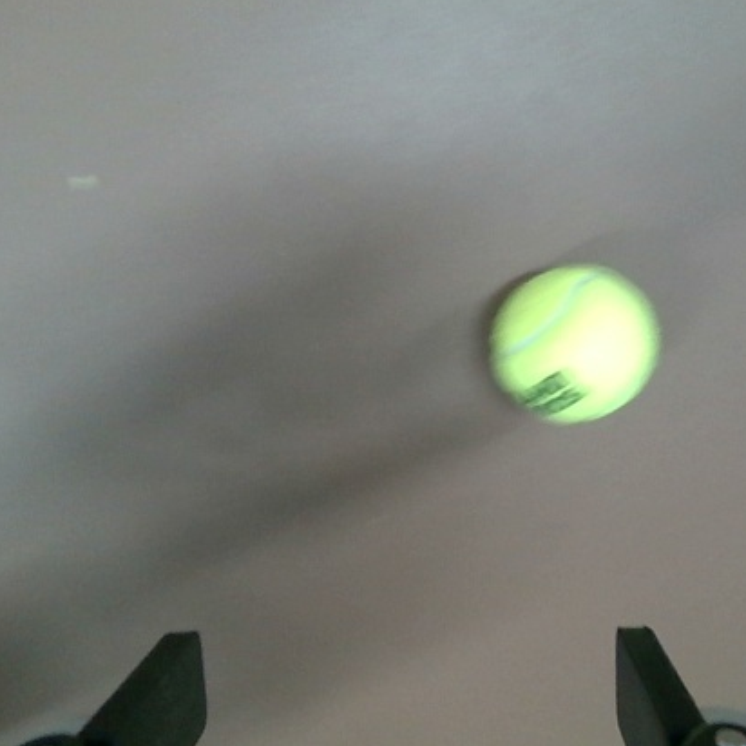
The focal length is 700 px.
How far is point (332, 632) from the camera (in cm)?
38.2
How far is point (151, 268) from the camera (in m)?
0.313
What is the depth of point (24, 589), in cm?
35.5
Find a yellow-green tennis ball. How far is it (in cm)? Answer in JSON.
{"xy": [574, 343], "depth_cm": 28.3}
